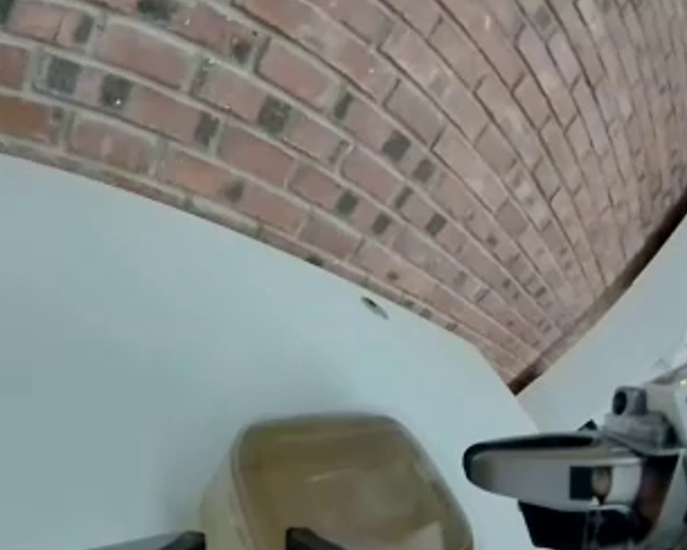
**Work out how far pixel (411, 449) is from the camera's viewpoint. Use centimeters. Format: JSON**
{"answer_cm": 22.4}

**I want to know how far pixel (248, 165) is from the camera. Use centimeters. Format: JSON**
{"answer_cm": 46.9}

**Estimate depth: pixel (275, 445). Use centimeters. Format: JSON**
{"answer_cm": 15.0}

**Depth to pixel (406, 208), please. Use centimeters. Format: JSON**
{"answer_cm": 63.3}

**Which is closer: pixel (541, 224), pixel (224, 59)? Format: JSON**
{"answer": "pixel (224, 59)"}

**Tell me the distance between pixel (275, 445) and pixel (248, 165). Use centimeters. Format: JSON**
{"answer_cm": 40.9}

